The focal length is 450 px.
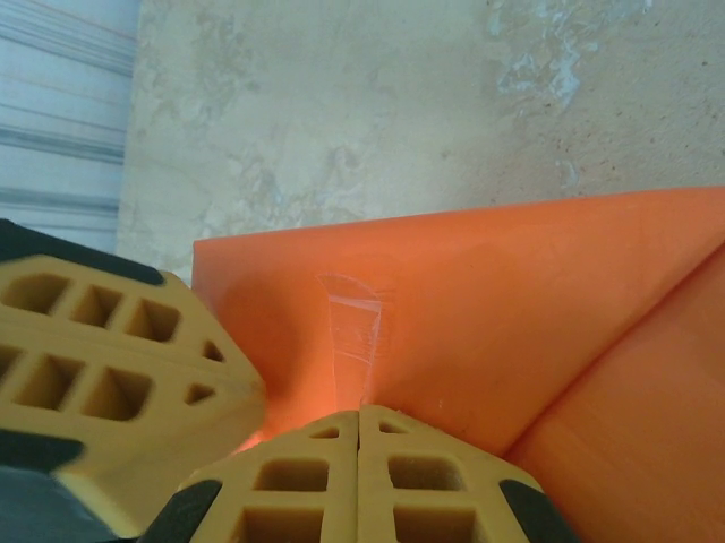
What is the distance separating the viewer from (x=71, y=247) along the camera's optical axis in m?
0.10

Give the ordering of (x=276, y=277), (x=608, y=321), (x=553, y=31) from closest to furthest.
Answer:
(x=608, y=321)
(x=276, y=277)
(x=553, y=31)

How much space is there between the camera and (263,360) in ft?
0.40

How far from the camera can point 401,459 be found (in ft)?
0.24

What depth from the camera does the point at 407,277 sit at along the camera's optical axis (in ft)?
0.29

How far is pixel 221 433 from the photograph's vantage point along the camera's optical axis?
0.312 feet

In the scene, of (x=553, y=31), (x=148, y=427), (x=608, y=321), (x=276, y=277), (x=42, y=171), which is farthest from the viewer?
(x=42, y=171)

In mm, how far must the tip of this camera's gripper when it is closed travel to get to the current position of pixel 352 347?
17

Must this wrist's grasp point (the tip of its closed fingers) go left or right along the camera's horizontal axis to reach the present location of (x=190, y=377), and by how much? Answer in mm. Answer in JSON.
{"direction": "left", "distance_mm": 36}

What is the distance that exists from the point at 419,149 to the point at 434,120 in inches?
0.73

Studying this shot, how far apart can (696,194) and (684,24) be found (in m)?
0.18

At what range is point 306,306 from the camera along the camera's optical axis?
0.11 m

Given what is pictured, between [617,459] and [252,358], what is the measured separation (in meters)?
0.09

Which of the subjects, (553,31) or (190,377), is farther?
(553,31)

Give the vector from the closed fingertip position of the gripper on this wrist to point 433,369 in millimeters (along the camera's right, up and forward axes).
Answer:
(13, 15, -11)

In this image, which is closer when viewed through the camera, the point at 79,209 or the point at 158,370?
the point at 158,370

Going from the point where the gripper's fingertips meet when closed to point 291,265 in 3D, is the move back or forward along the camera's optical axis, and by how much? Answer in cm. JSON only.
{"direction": "forward", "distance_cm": 2.0}

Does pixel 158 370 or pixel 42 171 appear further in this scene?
pixel 42 171

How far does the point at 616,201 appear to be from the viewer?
0.07 m

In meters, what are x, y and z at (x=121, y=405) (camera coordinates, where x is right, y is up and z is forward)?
(-0.049, -0.028, 0.092)

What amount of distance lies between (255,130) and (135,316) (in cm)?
31.1

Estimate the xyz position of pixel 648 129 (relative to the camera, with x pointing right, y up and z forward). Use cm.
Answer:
(12.3, 6.0, 18.9)

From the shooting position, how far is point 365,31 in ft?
0.97

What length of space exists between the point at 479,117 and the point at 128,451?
225 millimetres

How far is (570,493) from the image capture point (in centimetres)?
6.4

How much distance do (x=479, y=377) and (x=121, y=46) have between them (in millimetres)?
668

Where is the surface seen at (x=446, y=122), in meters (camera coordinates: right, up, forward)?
(0.050, 0.084, 0.255)
